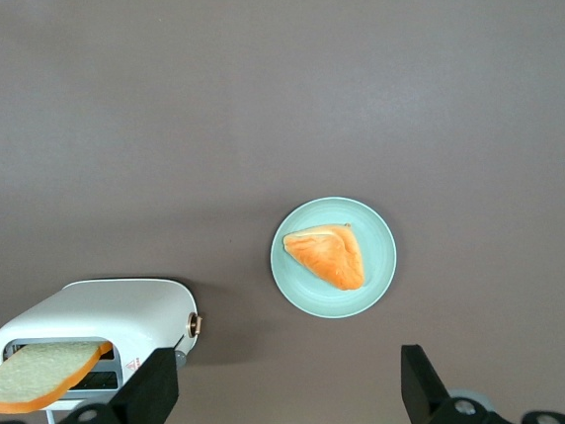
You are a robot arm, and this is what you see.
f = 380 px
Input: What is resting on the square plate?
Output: The plate is round rather than square, and a golden-brown, roughly triangular piece of bread is resting on it.
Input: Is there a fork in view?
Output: No, there isn't.
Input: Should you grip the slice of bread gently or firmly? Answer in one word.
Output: Gently
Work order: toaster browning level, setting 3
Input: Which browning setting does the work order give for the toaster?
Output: The work order gives a browning setting of 3.
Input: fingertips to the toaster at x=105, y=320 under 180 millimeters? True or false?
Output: False.
